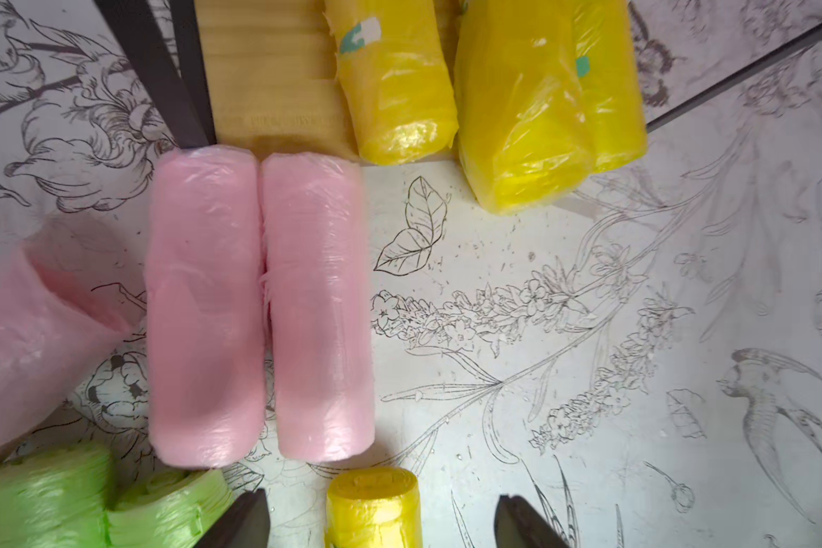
I need the width of the pink roll at x=311, y=187. Measure in cm. Format: JSON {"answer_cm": 4.9}
How far from the pink roll at x=311, y=187 is the yellow roll at x=375, y=527 in cm? Format: JSON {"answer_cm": 15.7}
